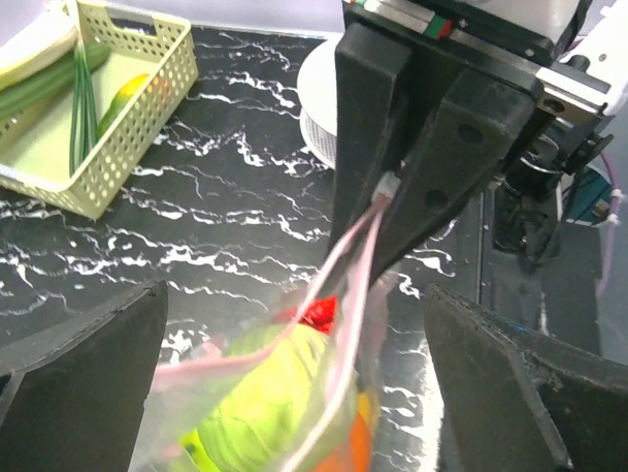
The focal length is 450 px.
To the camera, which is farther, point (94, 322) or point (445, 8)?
point (445, 8)

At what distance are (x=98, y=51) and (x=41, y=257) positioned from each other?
1.085ft

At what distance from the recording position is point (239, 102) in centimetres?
62.9

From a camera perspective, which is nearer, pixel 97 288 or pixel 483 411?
pixel 483 411

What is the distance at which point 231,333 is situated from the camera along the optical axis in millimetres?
469

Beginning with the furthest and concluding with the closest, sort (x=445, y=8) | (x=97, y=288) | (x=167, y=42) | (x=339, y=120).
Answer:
(x=167, y=42) → (x=97, y=288) → (x=339, y=120) → (x=445, y=8)

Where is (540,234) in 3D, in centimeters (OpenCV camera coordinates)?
(25.6, -0.1, 50.9)

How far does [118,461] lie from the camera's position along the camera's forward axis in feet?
0.36

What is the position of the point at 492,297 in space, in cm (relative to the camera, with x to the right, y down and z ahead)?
(19.2, 6.7, 48.5)

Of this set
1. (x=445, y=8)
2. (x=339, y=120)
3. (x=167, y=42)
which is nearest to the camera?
(x=445, y=8)

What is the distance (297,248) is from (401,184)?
35.9 centimetres

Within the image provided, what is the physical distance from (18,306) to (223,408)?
0.38 m

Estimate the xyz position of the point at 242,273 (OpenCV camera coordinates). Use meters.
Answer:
(-0.081, 0.042, 0.502)

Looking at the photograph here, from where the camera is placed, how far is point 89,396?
0.09 m

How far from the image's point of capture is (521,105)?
120 mm

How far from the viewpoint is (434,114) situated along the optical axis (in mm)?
136

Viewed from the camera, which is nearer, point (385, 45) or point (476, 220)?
point (385, 45)

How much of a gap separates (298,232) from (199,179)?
5.93 inches

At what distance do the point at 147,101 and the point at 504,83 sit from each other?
1.717 feet

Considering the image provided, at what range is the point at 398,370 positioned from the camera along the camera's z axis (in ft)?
1.47

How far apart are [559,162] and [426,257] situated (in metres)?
0.17

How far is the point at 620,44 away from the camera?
38.3 centimetres

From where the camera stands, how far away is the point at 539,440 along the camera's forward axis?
0.08 m
